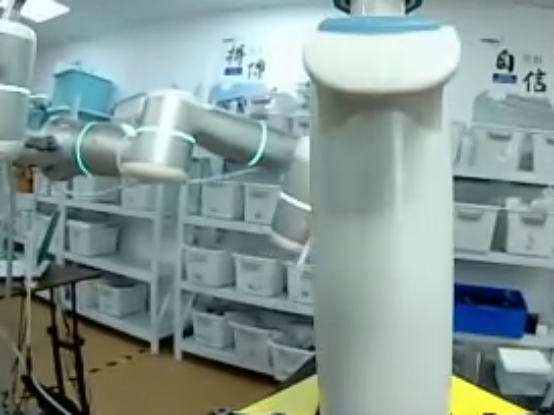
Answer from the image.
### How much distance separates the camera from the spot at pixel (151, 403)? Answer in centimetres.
209.7 centimetres

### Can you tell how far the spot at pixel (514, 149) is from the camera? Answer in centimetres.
192.4 centimetres

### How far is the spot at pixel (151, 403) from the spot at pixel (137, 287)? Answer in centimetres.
128.3 centimetres

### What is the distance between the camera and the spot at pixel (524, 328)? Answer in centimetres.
189.0 centimetres

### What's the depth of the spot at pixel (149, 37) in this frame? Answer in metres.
3.680 metres

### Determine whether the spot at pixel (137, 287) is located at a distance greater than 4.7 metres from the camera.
no

